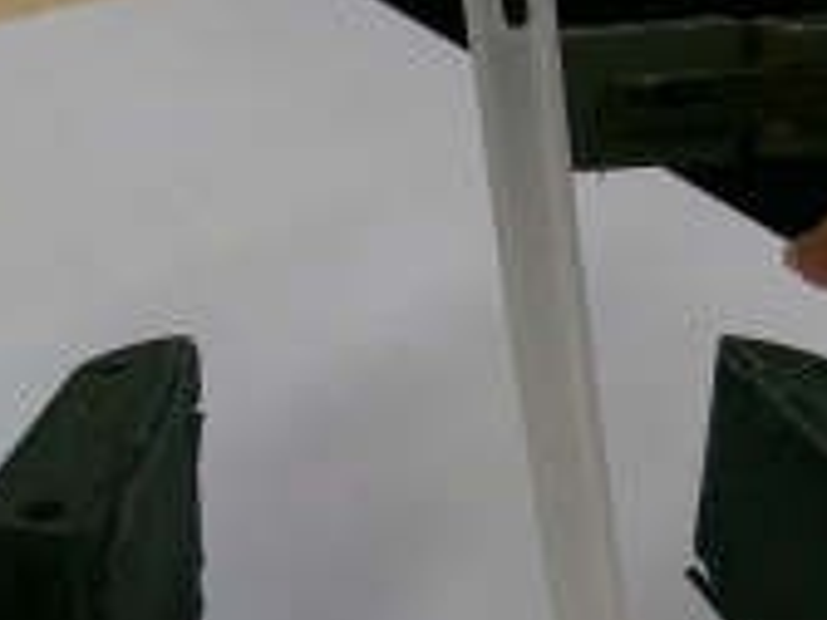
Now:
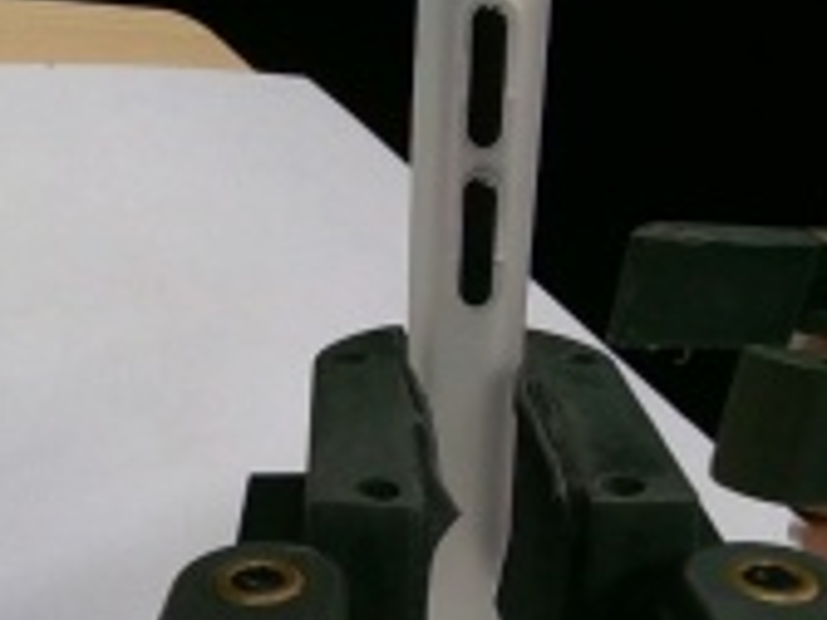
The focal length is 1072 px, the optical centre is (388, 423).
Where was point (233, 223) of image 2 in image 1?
[248, 136]
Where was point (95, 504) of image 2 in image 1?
hidden
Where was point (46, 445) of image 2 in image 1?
hidden
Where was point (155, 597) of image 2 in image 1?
hidden
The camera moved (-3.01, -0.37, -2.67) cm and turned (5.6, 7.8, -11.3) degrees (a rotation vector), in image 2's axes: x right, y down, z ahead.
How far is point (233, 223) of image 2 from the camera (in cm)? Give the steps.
Match in image 1: (248, 136)
Lens distortion: small
Without the rotation = (248, 136) rotated by (-5.6, -7.8, 11.3) degrees = (151, 204)
Parallax in x = 151 − 233 = -82 px
Pixels from centre = 151 − 388 = -237 px
Depth = (focal length × move right − pixels from centre × move ahead) / parallax = (1072 × (-3.01) − (-237) × (-2.67)) / (-82) = (-3226.72 − 632.79) / (-82) = -3859.51 / (-82) = 47.1 cm
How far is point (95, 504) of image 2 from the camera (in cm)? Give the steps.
Match in image 1: hidden, so can't triangulate
Depth ≈ 31.9 cm
